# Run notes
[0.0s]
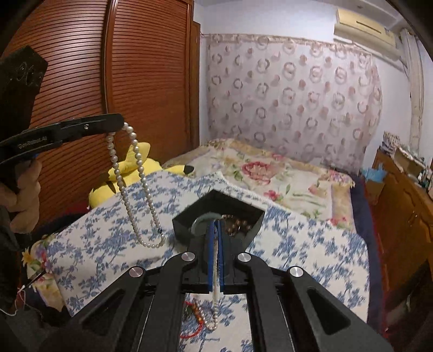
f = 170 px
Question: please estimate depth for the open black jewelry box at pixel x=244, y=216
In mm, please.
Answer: 346 mm.

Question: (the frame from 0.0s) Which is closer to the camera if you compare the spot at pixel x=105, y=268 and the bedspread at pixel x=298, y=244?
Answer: The spot at pixel x=105, y=268.

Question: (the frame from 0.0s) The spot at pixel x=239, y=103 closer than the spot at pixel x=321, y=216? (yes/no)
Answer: No.

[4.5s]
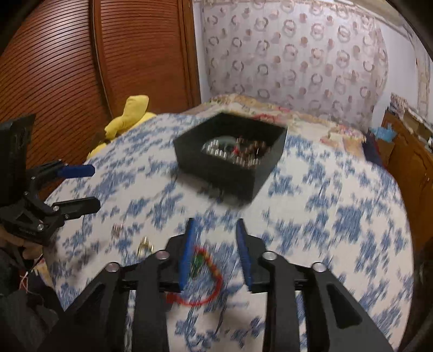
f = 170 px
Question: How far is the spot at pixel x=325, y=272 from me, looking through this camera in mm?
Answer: 58 mm.

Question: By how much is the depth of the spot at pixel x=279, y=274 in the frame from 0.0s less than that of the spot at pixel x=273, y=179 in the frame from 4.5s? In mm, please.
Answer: 170 mm.

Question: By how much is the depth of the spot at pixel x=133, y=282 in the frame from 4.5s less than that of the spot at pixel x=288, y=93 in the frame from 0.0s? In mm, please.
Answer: 1583 mm.

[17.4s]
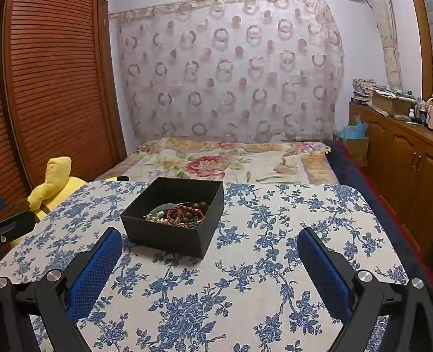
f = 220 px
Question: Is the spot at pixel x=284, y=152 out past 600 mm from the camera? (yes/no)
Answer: Yes.

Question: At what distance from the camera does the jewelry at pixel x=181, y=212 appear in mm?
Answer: 353 mm.

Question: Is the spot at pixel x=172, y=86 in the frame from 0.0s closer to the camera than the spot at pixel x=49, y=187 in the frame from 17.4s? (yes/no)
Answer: No.

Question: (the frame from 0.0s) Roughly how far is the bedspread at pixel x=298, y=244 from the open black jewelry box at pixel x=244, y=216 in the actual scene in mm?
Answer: 134 mm.

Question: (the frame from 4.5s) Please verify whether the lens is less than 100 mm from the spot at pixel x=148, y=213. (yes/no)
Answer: No.

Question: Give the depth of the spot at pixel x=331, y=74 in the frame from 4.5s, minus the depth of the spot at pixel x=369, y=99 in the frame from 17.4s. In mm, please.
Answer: -330 mm.

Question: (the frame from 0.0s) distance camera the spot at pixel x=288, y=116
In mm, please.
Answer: 1780 mm.

